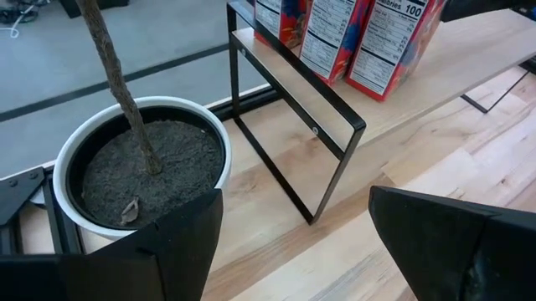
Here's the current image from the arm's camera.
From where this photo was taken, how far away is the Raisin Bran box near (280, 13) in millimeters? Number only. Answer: 263
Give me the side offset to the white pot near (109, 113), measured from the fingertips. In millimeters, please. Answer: left 152
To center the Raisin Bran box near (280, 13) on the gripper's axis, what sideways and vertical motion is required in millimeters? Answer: left 1, up 93
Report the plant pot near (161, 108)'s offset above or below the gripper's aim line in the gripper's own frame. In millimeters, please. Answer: up 8
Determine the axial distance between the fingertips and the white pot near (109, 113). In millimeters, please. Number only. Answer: 138
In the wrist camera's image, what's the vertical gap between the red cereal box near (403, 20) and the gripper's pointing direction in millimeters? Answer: up 80
